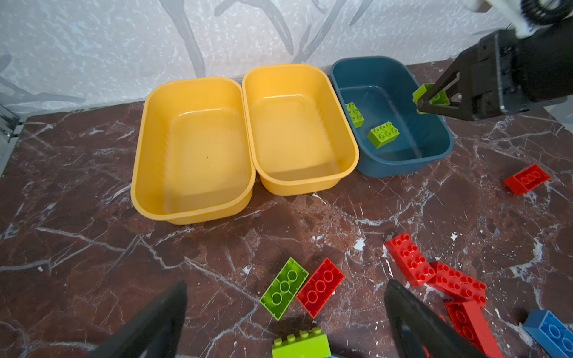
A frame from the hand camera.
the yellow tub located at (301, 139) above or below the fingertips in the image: above
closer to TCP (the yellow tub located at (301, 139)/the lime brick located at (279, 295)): the lime brick
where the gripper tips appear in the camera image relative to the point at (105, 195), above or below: below
